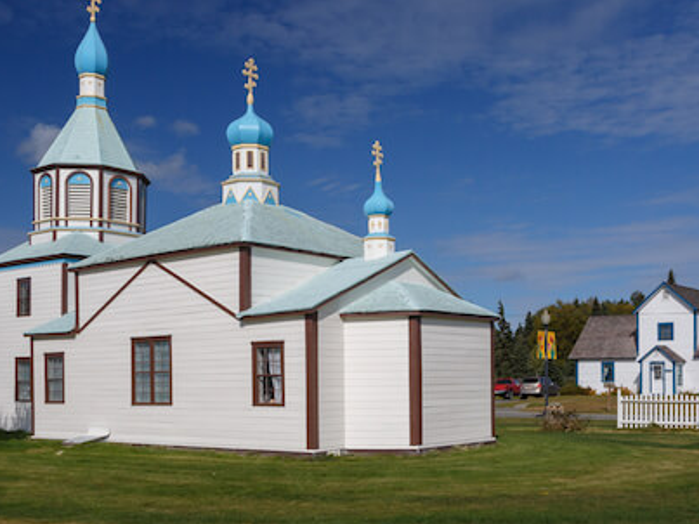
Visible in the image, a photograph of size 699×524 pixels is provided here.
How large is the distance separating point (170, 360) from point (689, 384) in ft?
127

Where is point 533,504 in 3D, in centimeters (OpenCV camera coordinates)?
(288, 380, 1367)

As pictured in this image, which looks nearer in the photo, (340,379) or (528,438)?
(340,379)

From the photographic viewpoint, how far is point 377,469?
62.0 feet

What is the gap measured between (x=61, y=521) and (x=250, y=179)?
17205 mm

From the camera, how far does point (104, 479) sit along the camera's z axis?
18.0m

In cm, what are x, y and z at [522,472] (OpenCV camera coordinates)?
(361, 439, 1817)

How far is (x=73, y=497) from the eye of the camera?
15.3 m

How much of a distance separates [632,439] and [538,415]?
15665 mm

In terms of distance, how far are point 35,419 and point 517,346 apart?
5503cm

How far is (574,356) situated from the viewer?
59.3 metres

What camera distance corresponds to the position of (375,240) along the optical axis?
84.4 ft

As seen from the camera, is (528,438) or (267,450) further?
(528,438)

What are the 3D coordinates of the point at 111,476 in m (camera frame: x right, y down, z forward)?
(-4.95, 4.48, 18.59)

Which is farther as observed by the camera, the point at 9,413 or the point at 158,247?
the point at 9,413

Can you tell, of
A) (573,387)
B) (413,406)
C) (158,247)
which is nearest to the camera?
(413,406)

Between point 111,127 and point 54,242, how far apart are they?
16.7 feet

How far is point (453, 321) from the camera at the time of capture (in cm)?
2291

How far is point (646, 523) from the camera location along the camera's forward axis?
11675 mm

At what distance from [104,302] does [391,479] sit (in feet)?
43.3

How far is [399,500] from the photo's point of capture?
47.7ft

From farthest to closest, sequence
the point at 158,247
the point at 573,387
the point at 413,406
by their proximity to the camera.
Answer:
the point at 573,387, the point at 158,247, the point at 413,406

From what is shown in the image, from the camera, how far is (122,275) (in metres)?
26.8
